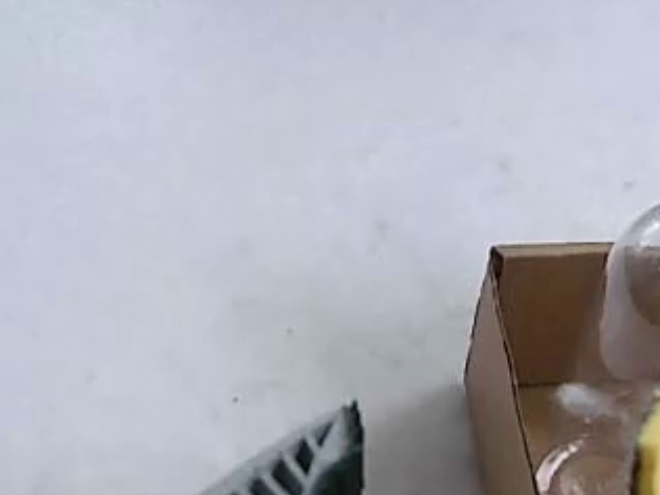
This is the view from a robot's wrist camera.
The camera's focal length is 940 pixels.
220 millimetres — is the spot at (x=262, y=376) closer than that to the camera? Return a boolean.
False
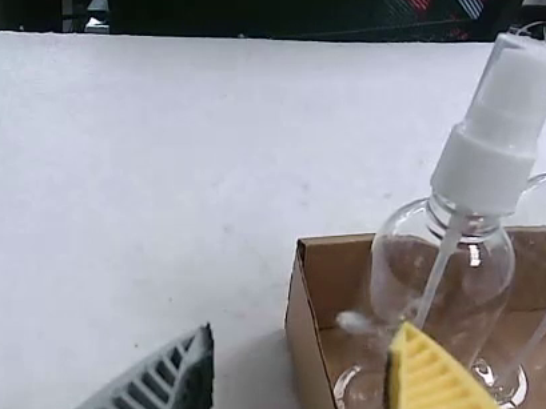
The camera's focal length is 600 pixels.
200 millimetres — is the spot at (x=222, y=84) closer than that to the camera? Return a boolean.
False
